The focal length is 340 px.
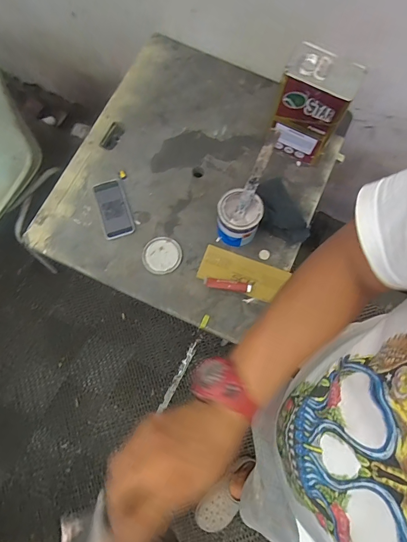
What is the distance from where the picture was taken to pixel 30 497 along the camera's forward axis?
4.310ft

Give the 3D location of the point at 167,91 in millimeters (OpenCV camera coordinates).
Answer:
(-109, -539, 1014)

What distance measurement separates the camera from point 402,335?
27.1 centimetres

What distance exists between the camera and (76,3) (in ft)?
4.028

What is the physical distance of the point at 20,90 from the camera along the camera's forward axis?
1.893m

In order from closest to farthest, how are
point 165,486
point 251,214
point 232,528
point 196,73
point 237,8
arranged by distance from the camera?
point 165,486
point 251,214
point 237,8
point 196,73
point 232,528

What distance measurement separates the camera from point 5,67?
5.689 ft

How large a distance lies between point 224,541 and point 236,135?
1.445 metres

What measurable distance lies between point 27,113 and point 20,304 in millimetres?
987

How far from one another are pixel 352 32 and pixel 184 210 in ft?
2.128

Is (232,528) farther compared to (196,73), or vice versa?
(232,528)

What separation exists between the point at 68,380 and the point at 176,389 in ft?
1.503

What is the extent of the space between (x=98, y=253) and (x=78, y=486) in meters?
1.011

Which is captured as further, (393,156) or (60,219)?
(393,156)

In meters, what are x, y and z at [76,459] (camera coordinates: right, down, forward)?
(-0.507, 0.755, 1.353)

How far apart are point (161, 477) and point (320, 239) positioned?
5.444ft

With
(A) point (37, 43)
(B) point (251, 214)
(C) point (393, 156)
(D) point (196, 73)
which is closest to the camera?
(B) point (251, 214)

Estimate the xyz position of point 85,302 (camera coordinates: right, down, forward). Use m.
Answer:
(-0.520, 0.139, 1.490)

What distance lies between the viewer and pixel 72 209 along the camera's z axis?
0.928 meters

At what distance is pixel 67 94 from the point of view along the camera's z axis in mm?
1713

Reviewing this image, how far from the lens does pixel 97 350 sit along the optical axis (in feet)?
4.790

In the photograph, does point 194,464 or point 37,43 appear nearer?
point 194,464

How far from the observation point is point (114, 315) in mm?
1486
